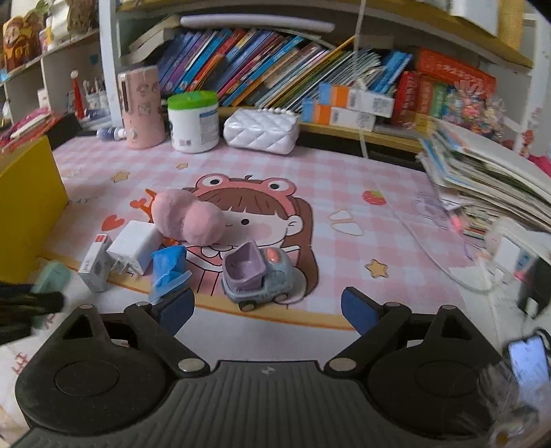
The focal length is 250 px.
Find the depth of the point at 239,79. Roughly 0.492 m.
Find the distance between the blue packet near 169,267 and the camera. That's 0.209 m.
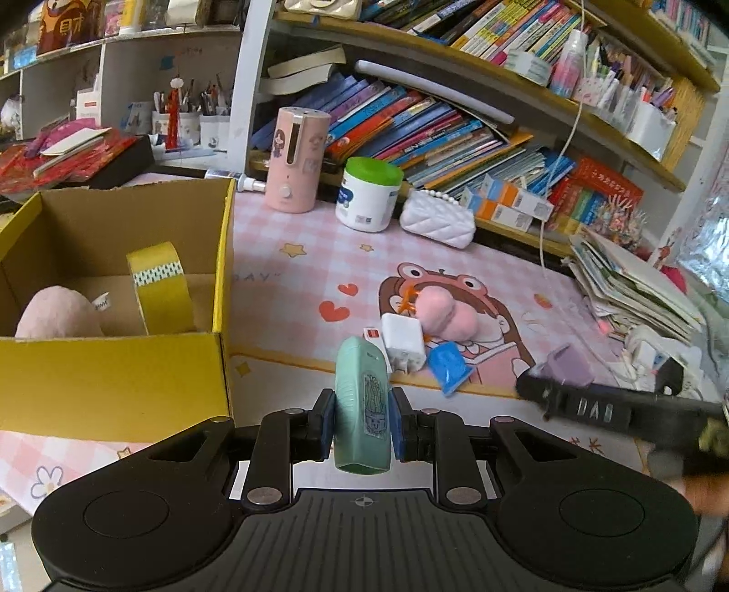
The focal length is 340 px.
Find the depth of the green case near 363,405. Roughly 0.129 m.
Find the distance between the worktop near 292,292 and the camera. That's 0.375 m.
